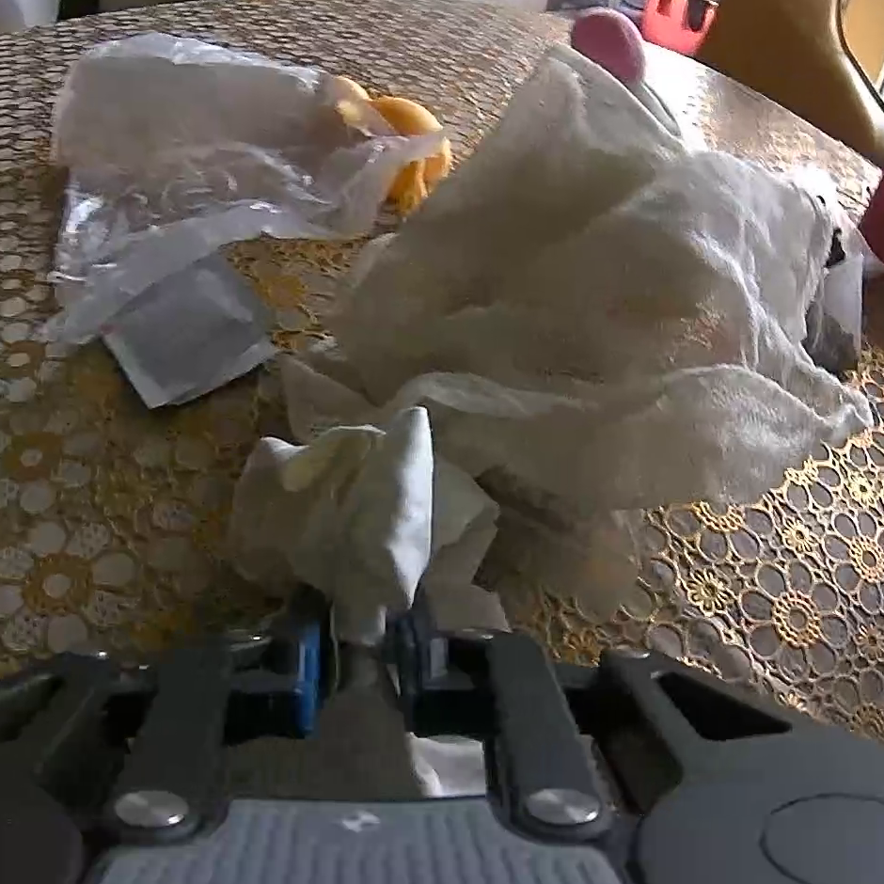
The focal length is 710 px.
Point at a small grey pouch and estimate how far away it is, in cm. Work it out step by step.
Pixel: (195, 330)
Edge pixels: (126, 376), (254, 292)
Apparent size = sqrt((254 - 126)^2 + (376 - 292)^2) = 153 px
Physical size: about 5.0 cm
Depth = focal length * physical size / apparent size = 710 * 5.0 / 153 = 23.2 cm
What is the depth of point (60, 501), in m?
0.19
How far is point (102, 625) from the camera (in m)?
0.16
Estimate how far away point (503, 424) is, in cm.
16.9
